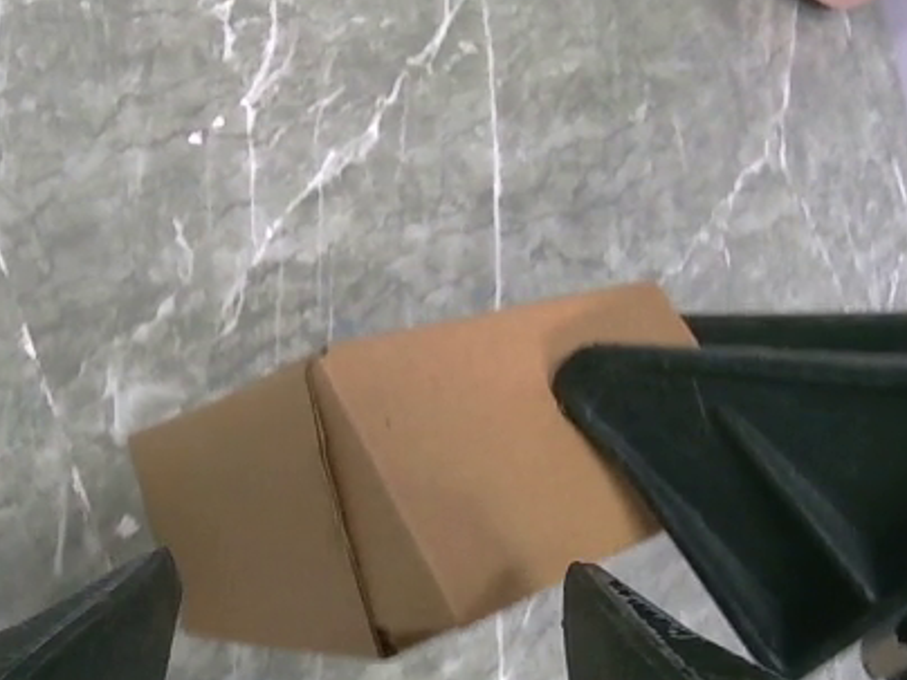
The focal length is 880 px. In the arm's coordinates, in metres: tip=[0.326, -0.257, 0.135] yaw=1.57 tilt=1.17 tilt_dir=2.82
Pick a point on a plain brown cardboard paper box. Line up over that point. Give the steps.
Plain brown cardboard paper box: pixel (387, 490)
Going straight down, the gripper lands at: (122, 596)
Gap right in the image ~ 0.009 m
Gap up in the image ~ 0.017 m
Image right, in the arm's axes = (cos(yaw), sin(yaw)) = (cos(1.57), sin(1.57)) = (0.001, 1.000)
Image up, in the arm's axes = (-sin(yaw), cos(yaw)) = (-1.000, 0.001)
Move = gap right * image right + gap up * image up = 0.009 * (0.001, 1.000) + 0.017 * (-1.000, 0.001) = (-0.017, 0.009) m
New position = tip + move = (0.326, -0.257) + (-0.017, 0.009) = (0.309, -0.248) m
Distance to move = sqrt((-0.017)**2 + 0.009**2) = 0.019 m
Lined up before the move (within 0.02 m)? 0.019 < 0.02, so yes
